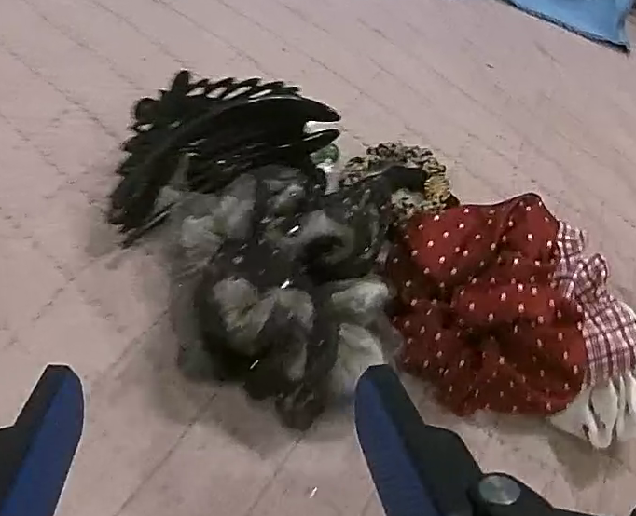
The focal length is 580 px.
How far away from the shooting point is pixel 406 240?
0.222m

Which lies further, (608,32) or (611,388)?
(608,32)

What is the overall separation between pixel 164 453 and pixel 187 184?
0.339 ft

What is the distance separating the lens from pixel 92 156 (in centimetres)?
24.2

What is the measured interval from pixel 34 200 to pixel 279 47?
0.594 feet

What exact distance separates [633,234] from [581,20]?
0.952ft

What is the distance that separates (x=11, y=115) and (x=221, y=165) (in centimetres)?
11.4

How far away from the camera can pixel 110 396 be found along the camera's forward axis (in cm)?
18.7

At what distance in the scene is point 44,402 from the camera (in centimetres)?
10.2

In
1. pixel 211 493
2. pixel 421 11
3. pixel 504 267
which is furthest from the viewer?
pixel 421 11

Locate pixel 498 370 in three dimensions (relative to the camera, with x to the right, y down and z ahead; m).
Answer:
(0.066, 0.040, 0.197)

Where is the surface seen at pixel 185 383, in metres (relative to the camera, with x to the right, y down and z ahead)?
(-0.047, 0.045, 0.199)

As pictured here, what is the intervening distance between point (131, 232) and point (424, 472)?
0.177 meters

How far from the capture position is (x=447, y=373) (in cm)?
21.2

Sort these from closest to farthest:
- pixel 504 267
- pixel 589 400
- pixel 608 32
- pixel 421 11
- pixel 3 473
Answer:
1. pixel 3 473
2. pixel 504 267
3. pixel 589 400
4. pixel 421 11
5. pixel 608 32

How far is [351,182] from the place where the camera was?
0.889ft

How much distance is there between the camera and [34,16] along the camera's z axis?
28.9 cm

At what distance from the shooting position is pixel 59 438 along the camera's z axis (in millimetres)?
102

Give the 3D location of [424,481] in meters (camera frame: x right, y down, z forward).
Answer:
(0.017, 0.033, 0.081)

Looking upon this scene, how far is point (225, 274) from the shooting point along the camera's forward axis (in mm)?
181

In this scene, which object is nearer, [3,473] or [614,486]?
[3,473]

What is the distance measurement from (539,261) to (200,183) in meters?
0.135

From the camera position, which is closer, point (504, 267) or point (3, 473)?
point (3, 473)
